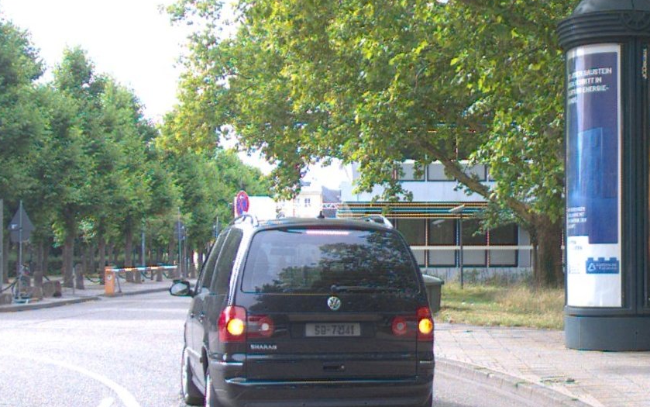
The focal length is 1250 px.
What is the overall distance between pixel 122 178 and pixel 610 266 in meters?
42.8

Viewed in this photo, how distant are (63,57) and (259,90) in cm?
2358

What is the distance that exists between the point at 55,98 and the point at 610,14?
3735 centimetres

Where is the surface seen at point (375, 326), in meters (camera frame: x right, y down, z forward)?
(0.36, 0.85, 9.02)

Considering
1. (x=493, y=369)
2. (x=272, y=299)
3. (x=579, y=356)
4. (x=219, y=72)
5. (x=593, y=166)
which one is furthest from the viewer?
(x=219, y=72)

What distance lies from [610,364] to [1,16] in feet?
111

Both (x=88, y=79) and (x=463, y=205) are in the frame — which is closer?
(x=463, y=205)

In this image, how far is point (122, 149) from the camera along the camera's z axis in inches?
2302

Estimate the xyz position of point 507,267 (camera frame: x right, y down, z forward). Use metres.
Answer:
(8.19, 2.73, 55.54)

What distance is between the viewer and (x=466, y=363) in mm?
15286

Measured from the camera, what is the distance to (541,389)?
12453 mm

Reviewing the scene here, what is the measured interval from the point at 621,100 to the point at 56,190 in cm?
3586

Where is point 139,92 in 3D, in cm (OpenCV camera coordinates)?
(-1035, -590, 7187)

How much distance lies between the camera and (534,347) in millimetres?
17183

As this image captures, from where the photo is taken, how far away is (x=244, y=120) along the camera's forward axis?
42.1m

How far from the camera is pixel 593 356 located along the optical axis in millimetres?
15635

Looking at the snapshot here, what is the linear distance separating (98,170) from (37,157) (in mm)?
7350

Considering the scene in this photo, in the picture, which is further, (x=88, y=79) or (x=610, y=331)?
(x=88, y=79)

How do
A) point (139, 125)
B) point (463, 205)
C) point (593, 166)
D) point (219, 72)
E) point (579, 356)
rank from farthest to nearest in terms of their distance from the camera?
point (139, 125), point (463, 205), point (219, 72), point (593, 166), point (579, 356)

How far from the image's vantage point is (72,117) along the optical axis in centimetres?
5083

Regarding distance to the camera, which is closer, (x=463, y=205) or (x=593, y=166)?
(x=593, y=166)

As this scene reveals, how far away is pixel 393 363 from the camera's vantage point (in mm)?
8973

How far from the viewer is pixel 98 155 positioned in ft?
172
